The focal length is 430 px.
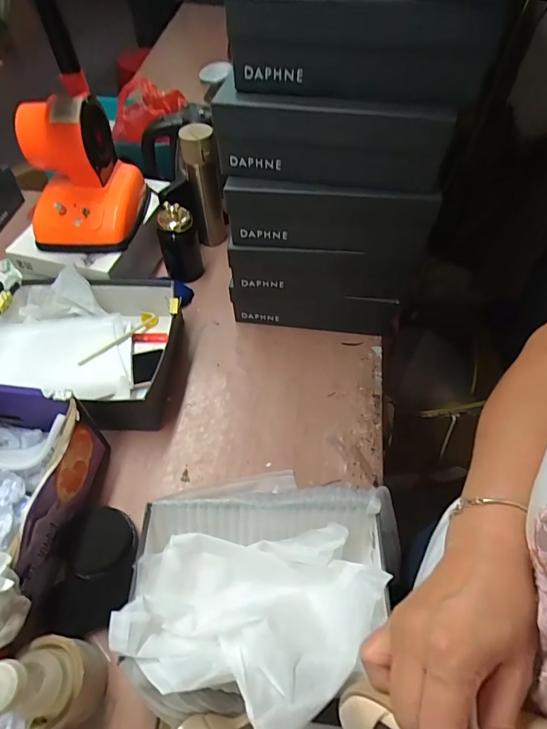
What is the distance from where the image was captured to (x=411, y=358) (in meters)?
1.201

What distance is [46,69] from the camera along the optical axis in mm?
719

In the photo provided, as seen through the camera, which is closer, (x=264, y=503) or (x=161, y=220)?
(x=264, y=503)

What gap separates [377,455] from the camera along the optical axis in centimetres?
66.8

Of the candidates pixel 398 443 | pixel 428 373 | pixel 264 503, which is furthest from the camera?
pixel 428 373

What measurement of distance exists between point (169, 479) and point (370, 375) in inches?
15.03

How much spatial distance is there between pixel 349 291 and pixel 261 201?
21.5 centimetres

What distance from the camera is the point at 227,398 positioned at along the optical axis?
736 mm

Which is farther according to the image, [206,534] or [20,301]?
[20,301]

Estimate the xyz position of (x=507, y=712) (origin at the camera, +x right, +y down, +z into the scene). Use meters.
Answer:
(0.123, 0.184, 0.223)

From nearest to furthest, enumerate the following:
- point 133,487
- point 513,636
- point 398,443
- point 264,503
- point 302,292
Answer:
point 513,636 < point 264,503 < point 133,487 < point 302,292 < point 398,443

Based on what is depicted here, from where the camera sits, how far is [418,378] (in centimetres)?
123.8

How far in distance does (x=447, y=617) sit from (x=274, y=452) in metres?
0.453

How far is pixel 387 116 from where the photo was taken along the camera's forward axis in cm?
52.3

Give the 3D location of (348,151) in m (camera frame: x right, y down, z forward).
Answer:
(0.099, -0.280, 0.575)

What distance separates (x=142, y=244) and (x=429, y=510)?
1084 millimetres

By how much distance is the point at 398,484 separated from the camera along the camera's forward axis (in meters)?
1.240

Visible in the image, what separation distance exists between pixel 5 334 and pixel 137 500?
0.347m

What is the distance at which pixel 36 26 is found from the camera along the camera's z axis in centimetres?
66.5

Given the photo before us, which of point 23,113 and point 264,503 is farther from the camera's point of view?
point 23,113

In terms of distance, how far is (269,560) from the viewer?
1.762ft

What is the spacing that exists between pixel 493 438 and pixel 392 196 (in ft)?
1.248

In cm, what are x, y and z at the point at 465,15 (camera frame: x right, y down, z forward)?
(19.5, -35.4, 44.9)
